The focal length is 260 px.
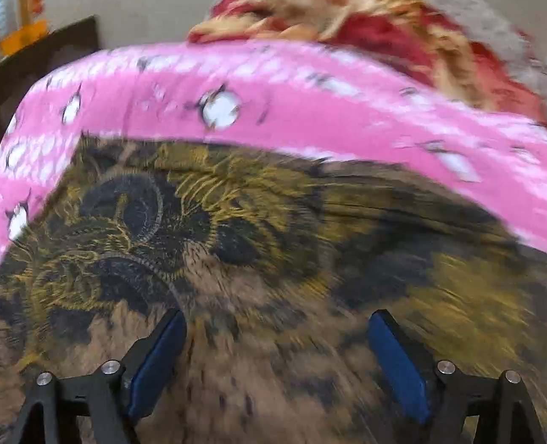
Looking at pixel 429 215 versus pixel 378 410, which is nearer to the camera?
pixel 378 410

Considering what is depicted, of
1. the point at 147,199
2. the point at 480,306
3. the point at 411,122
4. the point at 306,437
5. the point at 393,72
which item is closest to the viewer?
the point at 306,437

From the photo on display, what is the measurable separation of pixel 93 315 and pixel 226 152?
0.425 ft

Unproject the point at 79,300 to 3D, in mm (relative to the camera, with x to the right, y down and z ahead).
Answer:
(-117, 45, 120)

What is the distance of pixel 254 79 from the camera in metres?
0.214

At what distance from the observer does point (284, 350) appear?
0.105 meters

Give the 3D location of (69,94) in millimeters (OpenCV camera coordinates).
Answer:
(-251, -166, 222)

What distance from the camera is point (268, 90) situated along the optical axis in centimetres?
20.3

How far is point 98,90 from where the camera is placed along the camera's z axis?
0.700 feet

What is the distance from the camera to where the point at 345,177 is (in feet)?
0.487

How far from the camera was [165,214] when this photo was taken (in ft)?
0.494

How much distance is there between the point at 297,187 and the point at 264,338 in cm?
8.3

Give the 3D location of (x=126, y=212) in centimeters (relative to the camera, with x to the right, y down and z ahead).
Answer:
(-9.9, -0.8, 15.7)

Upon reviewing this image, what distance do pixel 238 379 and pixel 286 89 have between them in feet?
0.698

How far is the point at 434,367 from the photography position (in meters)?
0.063

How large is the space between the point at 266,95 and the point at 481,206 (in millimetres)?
186

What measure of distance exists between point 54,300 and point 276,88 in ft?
0.764

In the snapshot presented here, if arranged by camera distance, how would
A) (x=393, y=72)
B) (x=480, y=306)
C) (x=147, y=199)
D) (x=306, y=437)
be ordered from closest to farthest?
(x=306, y=437) < (x=480, y=306) < (x=147, y=199) < (x=393, y=72)

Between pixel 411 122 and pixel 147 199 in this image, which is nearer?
pixel 147 199

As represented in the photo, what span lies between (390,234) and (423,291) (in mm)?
36

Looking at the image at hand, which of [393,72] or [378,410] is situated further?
[393,72]

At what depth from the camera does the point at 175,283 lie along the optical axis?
12.4 centimetres

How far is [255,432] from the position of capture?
8.4 cm
